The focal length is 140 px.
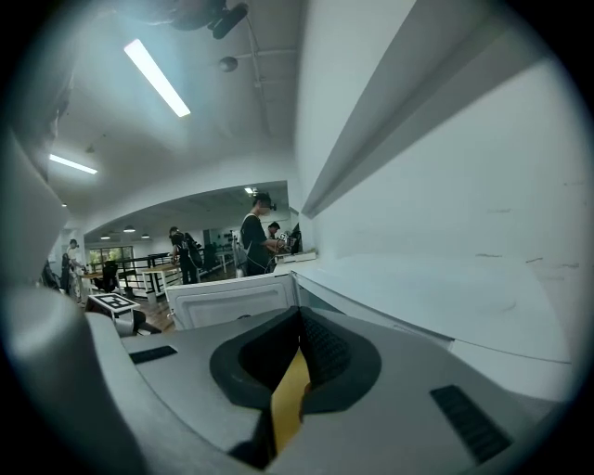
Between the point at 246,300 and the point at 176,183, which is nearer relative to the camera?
the point at 246,300

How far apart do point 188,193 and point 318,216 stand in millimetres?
2738

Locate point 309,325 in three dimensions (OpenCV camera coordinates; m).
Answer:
(0.006, 0.060, 0.088)

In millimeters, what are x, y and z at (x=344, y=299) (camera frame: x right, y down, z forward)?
(62, 85, 182)

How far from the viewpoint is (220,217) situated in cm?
400.9

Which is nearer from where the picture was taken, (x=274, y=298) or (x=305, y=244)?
(x=274, y=298)

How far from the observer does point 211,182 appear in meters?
2.463

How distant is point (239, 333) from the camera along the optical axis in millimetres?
64

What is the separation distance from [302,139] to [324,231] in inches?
46.21

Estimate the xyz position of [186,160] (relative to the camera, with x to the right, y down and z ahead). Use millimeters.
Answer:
(-2549, -1754, 2353)

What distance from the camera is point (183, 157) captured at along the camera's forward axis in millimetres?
2336

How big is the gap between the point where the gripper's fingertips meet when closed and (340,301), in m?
0.114

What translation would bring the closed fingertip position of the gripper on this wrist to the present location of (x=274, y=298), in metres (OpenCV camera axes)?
(-0.061, 0.101, 0.235)

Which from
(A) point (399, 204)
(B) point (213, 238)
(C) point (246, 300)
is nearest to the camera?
(C) point (246, 300)

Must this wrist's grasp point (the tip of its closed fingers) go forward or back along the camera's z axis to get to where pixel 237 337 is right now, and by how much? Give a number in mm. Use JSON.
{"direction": "back", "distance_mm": 47}

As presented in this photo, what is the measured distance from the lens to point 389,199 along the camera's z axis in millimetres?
533

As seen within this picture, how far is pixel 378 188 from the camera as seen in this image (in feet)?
1.955

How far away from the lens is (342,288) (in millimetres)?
201

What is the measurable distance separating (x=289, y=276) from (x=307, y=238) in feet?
7.060

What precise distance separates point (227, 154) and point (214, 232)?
2509 millimetres

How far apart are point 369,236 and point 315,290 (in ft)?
1.947

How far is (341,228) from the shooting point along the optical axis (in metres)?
1.147

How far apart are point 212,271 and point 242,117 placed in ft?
14.022

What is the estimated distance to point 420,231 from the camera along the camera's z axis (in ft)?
1.280

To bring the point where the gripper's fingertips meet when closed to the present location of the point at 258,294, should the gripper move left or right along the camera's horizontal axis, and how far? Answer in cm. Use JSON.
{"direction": "left", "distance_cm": 10.0}

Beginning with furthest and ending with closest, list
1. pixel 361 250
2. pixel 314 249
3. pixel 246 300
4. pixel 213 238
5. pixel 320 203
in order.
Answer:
pixel 213 238 → pixel 314 249 → pixel 320 203 → pixel 361 250 → pixel 246 300

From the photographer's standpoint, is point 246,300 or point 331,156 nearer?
point 246,300
